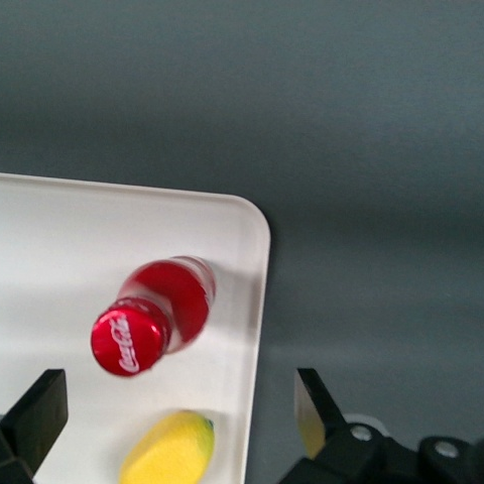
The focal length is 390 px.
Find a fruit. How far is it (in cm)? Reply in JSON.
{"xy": [169, 448], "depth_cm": 27.9}
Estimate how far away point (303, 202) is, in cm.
32.1
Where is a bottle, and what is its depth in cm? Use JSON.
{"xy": [157, 314], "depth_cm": 15.4}
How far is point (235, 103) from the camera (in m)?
0.324
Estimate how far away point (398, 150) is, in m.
0.318
